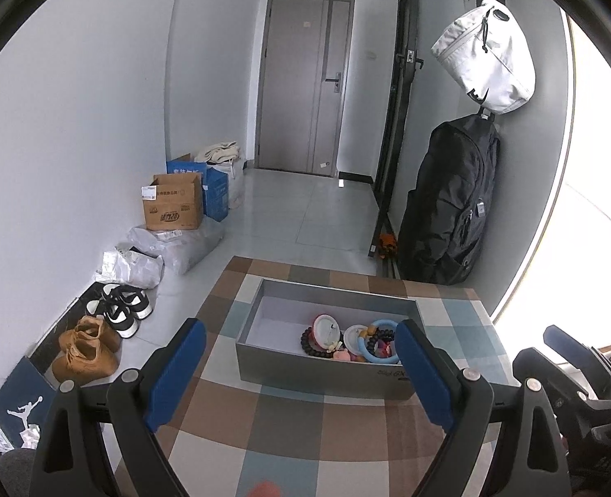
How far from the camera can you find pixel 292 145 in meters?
2.430

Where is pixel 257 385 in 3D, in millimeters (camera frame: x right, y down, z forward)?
(-48, 137, 223)

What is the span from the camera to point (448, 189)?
18.72 inches

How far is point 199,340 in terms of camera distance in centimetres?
9.5

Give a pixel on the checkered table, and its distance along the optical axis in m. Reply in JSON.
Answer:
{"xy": [282, 426], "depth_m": 0.188}

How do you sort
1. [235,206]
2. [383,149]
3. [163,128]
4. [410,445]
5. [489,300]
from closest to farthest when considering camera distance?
[410,445] < [489,300] < [163,128] < [235,206] < [383,149]

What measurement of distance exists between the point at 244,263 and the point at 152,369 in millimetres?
340

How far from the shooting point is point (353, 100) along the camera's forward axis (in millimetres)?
2113

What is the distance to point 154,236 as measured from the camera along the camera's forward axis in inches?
38.41

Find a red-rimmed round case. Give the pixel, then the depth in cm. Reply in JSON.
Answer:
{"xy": [326, 327], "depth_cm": 27.5}

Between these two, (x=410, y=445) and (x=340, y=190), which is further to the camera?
(x=340, y=190)

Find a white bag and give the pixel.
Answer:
(488,53)

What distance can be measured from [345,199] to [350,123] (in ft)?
2.858

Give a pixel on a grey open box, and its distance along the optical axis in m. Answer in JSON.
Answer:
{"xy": [282, 367], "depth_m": 0.204}

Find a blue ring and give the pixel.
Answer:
(377, 350)

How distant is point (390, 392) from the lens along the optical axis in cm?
21.1

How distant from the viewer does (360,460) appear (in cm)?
16.1

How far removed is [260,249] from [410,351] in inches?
46.19

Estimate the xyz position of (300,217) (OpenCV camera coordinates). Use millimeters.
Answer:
(-28, -195, 1611)

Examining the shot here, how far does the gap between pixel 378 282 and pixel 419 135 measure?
101.6 cm

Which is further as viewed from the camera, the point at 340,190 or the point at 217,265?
the point at 340,190

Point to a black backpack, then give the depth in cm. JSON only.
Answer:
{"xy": [450, 206], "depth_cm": 48.6}

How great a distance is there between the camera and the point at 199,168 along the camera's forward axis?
1.166 metres
